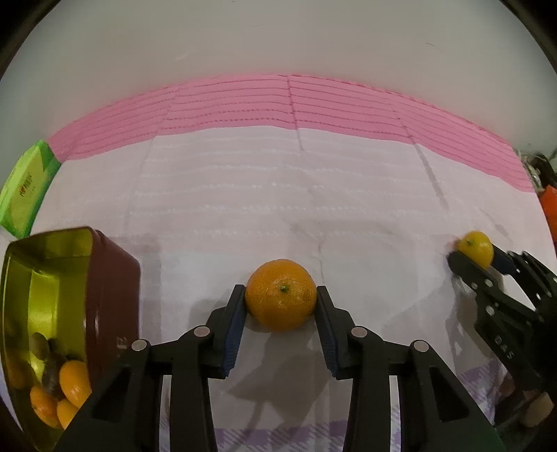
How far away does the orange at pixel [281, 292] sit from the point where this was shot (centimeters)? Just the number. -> 9.4
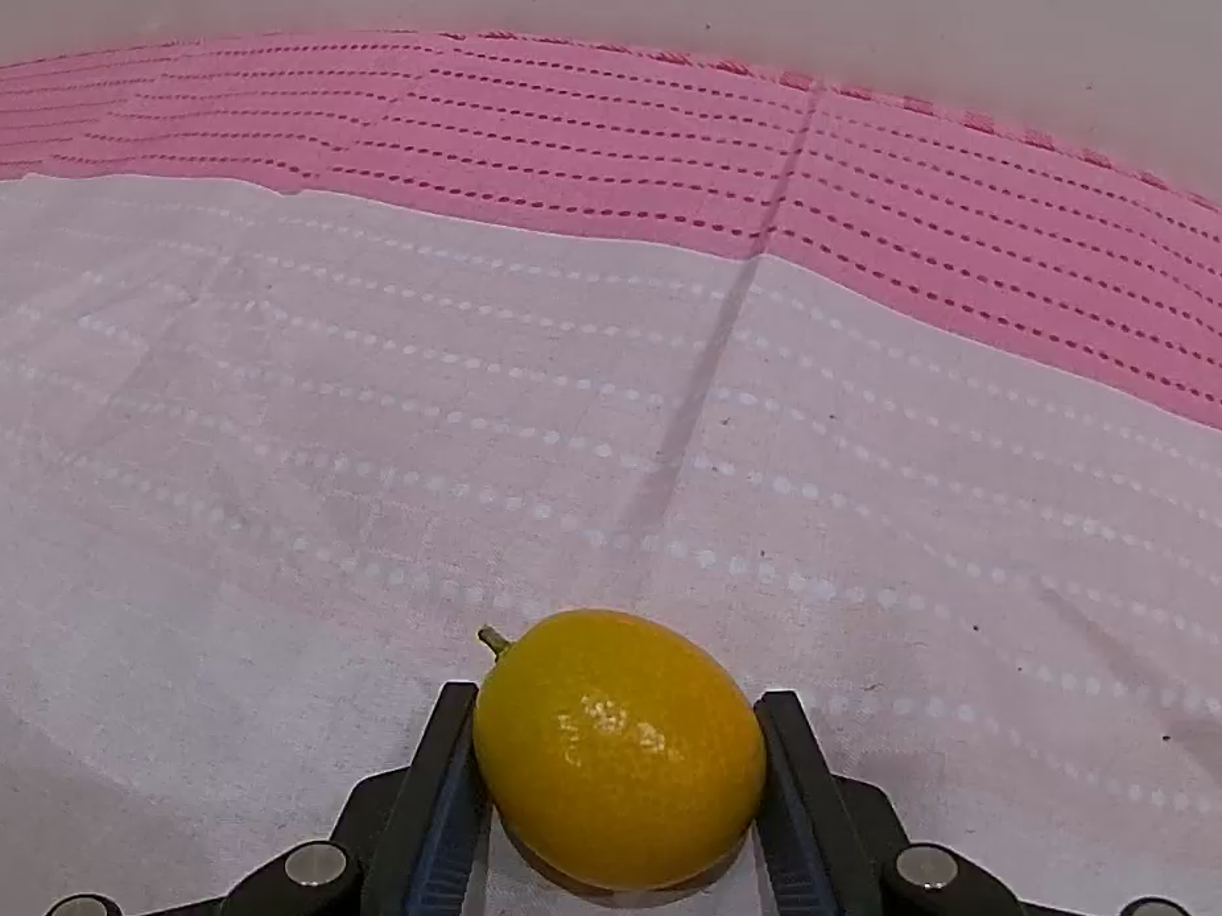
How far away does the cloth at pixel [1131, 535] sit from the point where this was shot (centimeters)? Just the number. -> 15.3
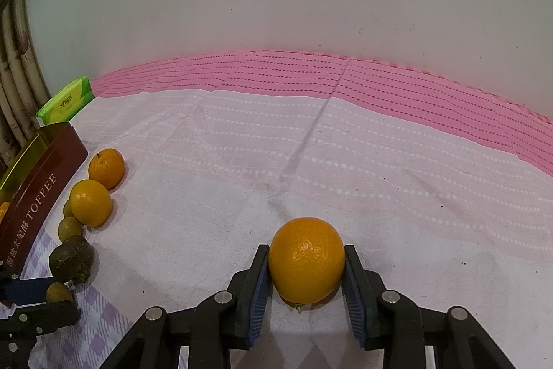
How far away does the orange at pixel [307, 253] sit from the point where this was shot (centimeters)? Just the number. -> 9.6
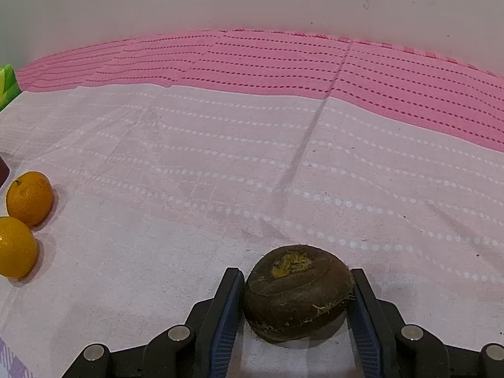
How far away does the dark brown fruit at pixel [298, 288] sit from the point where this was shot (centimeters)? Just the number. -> 9.6
